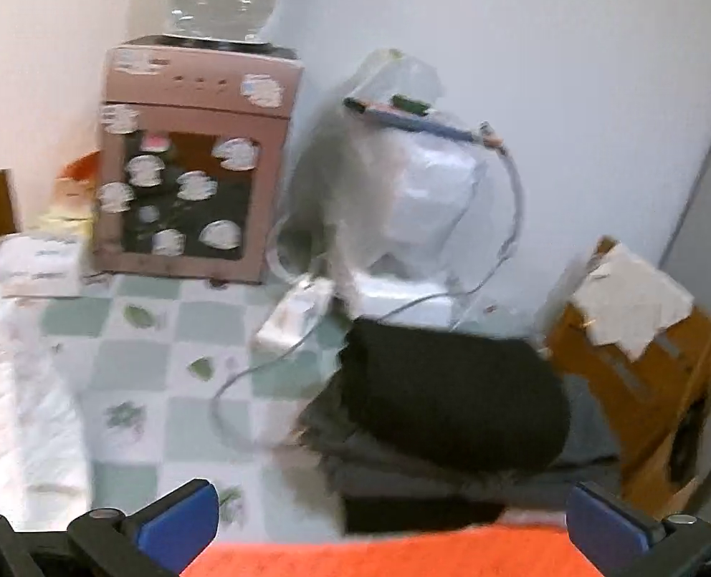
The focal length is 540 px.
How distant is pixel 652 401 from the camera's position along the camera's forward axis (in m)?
0.963

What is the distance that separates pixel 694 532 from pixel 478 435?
40.0 cm

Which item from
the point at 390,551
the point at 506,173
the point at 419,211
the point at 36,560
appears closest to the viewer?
the point at 36,560

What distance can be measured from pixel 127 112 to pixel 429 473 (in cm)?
59.5

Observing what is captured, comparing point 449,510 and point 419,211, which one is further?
point 419,211

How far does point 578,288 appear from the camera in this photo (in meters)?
1.202

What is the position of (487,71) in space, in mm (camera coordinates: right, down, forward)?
(247, -431, 973)

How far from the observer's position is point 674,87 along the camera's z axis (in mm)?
1054

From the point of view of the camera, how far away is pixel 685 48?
1.001 meters

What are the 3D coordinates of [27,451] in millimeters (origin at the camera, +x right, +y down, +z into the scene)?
(-289, 130, 391)

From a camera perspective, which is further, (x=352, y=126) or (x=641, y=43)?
(x=641, y=43)

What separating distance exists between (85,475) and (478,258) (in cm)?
64.0

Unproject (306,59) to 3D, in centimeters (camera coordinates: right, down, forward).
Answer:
(-9.1, -40.9, 89.6)

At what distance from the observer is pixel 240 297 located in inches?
31.33

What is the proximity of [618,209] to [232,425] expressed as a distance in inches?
41.62

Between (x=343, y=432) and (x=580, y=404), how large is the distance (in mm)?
259

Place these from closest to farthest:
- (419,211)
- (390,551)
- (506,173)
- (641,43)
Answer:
(390,551), (419,211), (506,173), (641,43)

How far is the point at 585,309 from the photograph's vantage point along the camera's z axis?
1.170 m

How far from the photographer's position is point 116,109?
0.661 meters

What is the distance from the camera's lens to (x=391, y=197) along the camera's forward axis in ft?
2.230

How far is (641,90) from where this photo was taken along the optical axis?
41.24 inches

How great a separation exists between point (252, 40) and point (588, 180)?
0.806 metres

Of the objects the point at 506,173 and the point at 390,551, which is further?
the point at 506,173
